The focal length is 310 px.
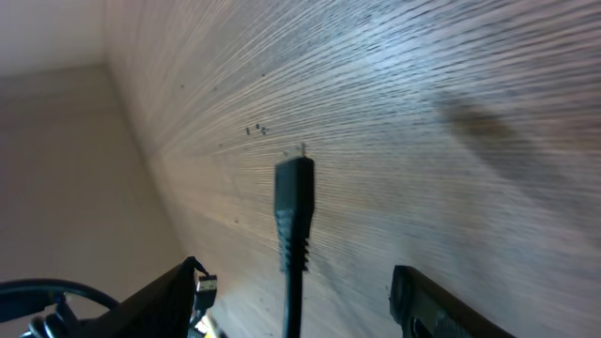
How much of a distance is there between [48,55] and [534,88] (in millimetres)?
865

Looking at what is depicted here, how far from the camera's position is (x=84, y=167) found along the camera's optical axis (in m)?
0.787

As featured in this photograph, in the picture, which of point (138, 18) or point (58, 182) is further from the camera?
point (58, 182)

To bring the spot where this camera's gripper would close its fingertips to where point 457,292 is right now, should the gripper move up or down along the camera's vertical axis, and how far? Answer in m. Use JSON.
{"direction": "down", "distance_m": 0.022}

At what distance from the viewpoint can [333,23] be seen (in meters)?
0.140

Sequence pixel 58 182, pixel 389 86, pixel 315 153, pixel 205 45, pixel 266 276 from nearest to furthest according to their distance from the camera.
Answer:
pixel 389 86 → pixel 315 153 → pixel 205 45 → pixel 266 276 → pixel 58 182

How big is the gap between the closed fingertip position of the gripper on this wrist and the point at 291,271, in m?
0.011

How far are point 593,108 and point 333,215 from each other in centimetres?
13.7

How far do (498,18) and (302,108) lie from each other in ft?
0.357

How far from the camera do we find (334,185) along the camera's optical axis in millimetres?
184

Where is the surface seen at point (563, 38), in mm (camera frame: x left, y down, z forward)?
(-71, -34, 80)

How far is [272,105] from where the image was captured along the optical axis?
207 mm

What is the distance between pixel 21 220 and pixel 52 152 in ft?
0.564

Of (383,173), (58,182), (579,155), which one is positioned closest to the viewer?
(579,155)

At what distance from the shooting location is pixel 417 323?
81 millimetres

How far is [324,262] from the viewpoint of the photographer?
0.230 metres

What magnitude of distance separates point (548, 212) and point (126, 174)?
92.8 cm

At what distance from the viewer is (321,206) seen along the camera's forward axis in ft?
0.670

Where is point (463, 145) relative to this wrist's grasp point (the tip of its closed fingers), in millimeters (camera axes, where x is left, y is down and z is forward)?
(-62, -43, 17)

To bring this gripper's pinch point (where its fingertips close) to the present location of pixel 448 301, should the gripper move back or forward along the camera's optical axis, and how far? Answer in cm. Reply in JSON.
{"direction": "back", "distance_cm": 2.6}

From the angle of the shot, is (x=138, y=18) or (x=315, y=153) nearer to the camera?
(x=315, y=153)

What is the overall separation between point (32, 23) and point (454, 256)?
0.709m

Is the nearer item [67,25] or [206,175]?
[206,175]

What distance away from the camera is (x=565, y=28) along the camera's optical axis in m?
0.079

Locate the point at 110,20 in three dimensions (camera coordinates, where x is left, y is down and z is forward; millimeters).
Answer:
(332, -262, 534)

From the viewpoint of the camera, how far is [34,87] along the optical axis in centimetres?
72.8

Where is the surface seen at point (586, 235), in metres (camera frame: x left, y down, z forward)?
(-0.088, 0.020, 0.092)
